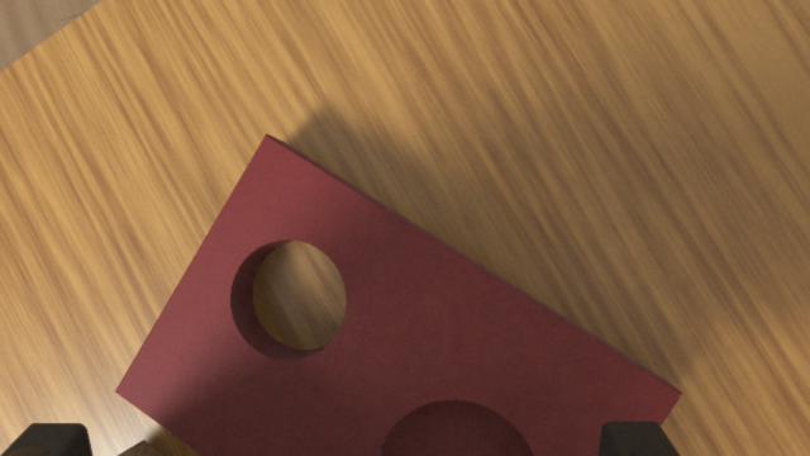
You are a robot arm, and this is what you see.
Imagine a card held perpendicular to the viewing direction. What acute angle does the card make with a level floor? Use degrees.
8
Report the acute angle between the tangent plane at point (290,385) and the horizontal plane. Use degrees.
0
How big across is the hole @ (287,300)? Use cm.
2.7
